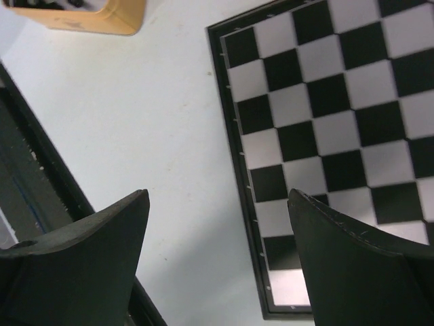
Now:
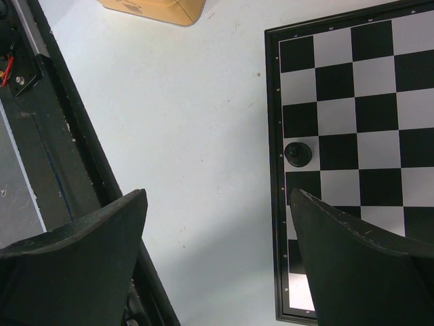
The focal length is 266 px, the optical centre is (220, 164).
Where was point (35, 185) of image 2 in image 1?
[12, 220]
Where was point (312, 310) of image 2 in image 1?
[298, 305]
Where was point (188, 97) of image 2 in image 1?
[145, 107]
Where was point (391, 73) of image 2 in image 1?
[337, 53]
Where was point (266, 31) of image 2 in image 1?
[208, 28]
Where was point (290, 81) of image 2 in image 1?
[239, 75]
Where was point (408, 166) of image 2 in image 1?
[367, 145]
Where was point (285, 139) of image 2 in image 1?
[243, 136]
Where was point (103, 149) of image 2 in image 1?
[71, 172]
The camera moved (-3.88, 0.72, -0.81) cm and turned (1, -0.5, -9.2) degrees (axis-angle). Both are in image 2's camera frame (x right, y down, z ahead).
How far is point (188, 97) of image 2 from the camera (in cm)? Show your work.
Match in image 1: (145, 107)
Lens distortion: small
Corrected for the turn = (145, 107) rotated by (-1, 0.5, 9.2) degrees = (157, 101)
Shift in x = 157 - 188 = -31 px
Pixels from centre = 157 - 220 = -63 px
Depth = (focal length · move right - pixels from centre · move ahead) / shift = (266 · (-3.88) - (-63) · (-0.81)) / (-31) = (-1032.08 - 51.03) / (-31) = -1083.11 / (-31) = 34.9 cm
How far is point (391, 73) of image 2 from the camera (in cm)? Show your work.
Match in image 1: (337, 53)
Lens distortion: small
Corrected for the turn = (337, 53) rotated by (-1, 0.5, 9.2) degrees = (355, 78)
Shift in x = 355 - 391 = -36 px
Pixels from centre = 355 - 220 = 135 px
Depth = (focal length · move right - pixels from centre · move ahead) / shift = (266 · (-3.88) - 135 · (-0.81)) / (-36) = (-1032.08 - (-109.35)) / (-36) = -922.73 / (-36) = 25.6 cm
